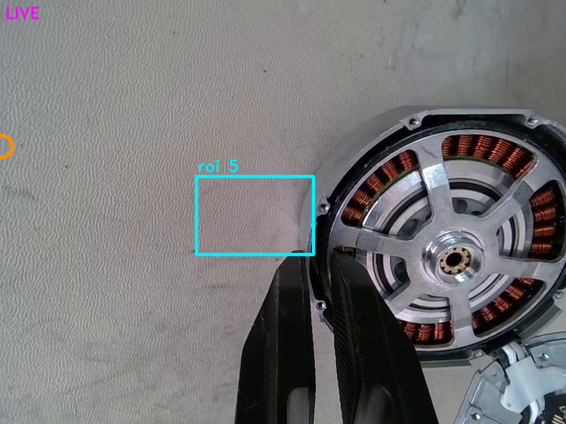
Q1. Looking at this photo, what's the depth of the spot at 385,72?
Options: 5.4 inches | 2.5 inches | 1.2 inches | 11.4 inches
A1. 5.4 inches

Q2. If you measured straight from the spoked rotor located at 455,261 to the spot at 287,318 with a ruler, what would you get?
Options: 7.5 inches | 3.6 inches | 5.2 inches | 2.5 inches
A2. 2.5 inches

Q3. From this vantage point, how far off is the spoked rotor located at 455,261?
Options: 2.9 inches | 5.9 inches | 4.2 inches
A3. 4.2 inches

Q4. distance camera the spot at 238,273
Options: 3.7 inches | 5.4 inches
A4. 5.4 inches

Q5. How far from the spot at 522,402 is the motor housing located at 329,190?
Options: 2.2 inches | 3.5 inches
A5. 3.5 inches

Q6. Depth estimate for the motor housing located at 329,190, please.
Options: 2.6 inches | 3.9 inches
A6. 3.9 inches

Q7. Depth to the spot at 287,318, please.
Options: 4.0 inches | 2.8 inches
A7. 2.8 inches

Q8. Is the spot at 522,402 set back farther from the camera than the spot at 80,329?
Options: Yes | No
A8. No

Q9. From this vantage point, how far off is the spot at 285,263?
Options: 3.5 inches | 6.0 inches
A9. 3.5 inches

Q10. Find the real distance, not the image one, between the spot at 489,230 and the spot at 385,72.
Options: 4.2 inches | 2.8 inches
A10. 2.8 inches

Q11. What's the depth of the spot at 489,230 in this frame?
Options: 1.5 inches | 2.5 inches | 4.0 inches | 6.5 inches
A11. 4.0 inches

